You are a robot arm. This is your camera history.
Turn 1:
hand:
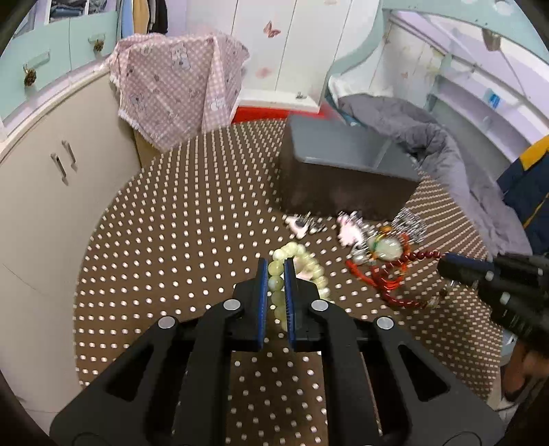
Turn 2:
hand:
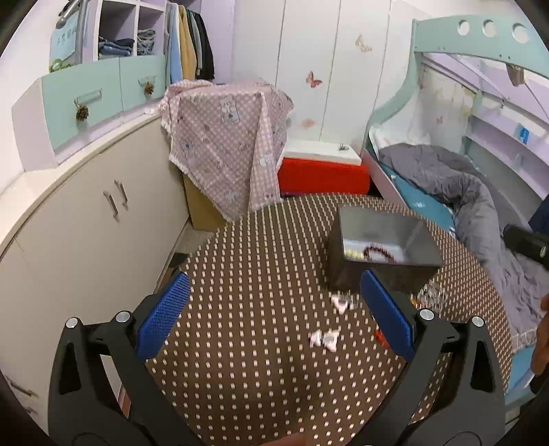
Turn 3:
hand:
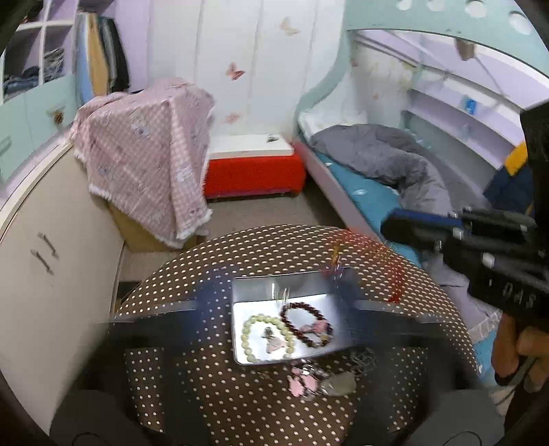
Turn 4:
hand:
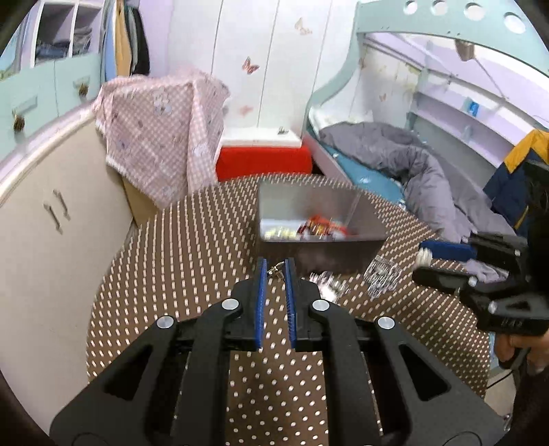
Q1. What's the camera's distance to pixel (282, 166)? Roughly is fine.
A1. 1472 mm.

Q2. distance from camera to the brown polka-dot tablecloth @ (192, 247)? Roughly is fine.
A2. 248 mm.

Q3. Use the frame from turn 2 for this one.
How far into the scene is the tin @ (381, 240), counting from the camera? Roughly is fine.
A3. 301 mm.

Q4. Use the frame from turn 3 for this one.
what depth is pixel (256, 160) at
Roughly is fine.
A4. 1310 mm.

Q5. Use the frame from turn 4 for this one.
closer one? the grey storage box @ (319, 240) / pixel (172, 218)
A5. The grey storage box @ (319, 240).

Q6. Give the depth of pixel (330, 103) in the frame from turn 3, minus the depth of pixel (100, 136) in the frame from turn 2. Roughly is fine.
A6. 976 mm.

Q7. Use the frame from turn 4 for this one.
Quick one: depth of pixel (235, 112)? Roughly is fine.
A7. 1472 mm.

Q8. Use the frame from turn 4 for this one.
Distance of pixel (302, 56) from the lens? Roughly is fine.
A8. 1265 mm.

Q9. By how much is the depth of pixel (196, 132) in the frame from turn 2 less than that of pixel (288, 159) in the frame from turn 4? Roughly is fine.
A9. 553 mm.

